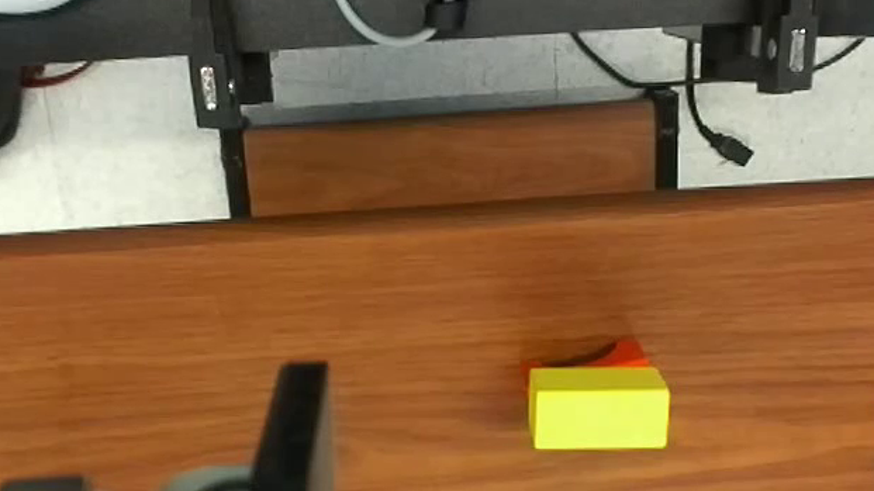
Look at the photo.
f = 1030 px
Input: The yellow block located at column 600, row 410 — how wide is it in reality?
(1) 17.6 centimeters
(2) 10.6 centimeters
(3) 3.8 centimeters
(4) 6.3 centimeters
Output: (3)
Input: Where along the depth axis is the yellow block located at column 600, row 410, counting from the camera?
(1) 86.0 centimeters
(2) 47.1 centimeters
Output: (2)
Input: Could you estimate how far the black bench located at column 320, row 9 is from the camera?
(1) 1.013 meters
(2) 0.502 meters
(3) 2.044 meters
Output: (2)
